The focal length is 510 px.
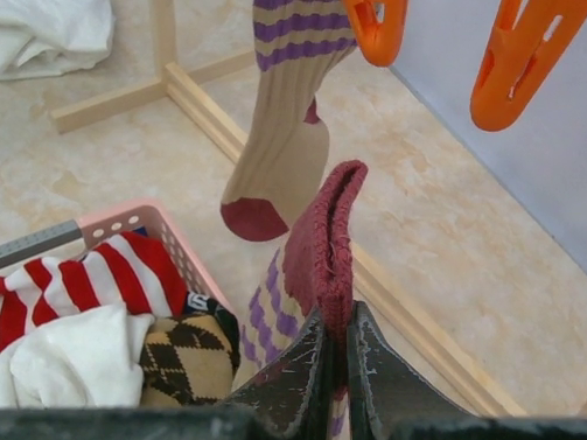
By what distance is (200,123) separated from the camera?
2.008ft

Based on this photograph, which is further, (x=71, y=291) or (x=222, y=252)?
(x=222, y=252)

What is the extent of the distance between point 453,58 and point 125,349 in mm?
558

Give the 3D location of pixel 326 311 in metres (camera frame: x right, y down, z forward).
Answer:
(0.009, 0.024, 0.130)

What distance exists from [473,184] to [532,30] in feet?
1.76

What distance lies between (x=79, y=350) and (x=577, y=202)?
0.55 metres

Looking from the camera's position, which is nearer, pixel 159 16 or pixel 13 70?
pixel 159 16

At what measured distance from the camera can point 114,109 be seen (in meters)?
0.61

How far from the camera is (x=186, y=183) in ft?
1.86

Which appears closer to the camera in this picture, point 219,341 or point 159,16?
point 219,341

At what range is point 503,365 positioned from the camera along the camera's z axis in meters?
0.49

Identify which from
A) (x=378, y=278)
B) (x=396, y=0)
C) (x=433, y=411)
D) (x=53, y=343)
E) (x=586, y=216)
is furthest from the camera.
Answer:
(x=586, y=216)

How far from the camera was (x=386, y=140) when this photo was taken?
0.66 m

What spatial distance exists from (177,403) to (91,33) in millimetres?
447

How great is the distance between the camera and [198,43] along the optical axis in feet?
2.34

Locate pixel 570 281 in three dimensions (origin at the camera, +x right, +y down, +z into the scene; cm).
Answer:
(33.0, 7.3, 56.2)

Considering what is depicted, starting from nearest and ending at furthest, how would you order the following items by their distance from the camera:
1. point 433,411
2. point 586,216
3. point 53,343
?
point 433,411 < point 53,343 < point 586,216

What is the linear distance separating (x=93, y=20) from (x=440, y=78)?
1.464ft

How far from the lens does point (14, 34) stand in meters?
0.59

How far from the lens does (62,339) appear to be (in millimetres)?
352

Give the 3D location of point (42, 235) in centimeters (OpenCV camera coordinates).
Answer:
(-19.0, 1.2, 41.2)

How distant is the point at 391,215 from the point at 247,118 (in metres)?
0.21

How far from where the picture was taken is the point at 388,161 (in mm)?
633
